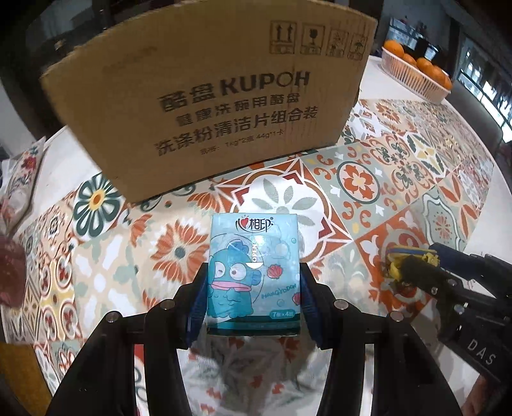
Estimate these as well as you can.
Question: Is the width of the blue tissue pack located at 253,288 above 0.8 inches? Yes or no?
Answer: Yes.

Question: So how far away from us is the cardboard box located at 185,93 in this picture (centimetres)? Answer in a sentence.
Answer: The z-distance from the camera to the cardboard box located at 185,93 is 9.7 centimetres.

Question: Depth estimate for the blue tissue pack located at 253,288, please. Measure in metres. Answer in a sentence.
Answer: The z-distance from the camera to the blue tissue pack located at 253,288 is 0.098 metres.

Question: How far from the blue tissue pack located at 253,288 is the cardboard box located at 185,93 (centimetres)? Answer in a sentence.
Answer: The cardboard box located at 185,93 and the blue tissue pack located at 253,288 sit about 11.9 centimetres from each other.

